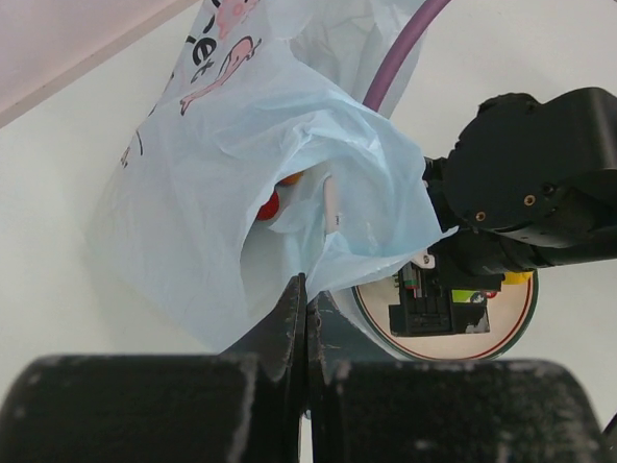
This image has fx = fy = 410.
The camera is separated from the point at (547, 63) by 53.5 centimetres.
The camera is separated from the point at (557, 54) by 54.0 centimetres.
The camera is separated from the point at (9, 181) by 46.6 centimetres.
The camera is separated from the point at (274, 273) by 42.7 centimetres.
The camera is separated from the point at (81, 348) by 40.7 centimetres.
The camera is separated from the point at (539, 284) by 43.6 centimetres.
